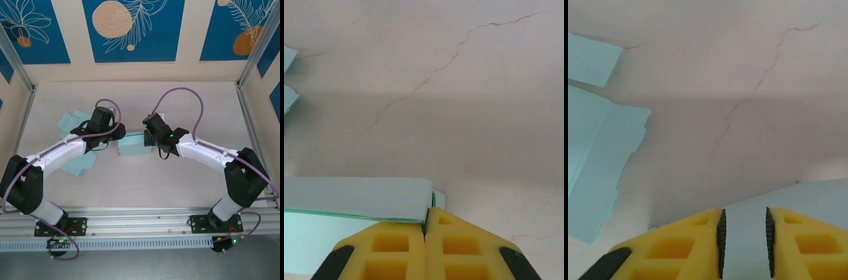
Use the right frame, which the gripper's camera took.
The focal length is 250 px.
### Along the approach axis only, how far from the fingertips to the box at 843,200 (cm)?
5.1

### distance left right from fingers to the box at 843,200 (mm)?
61 right

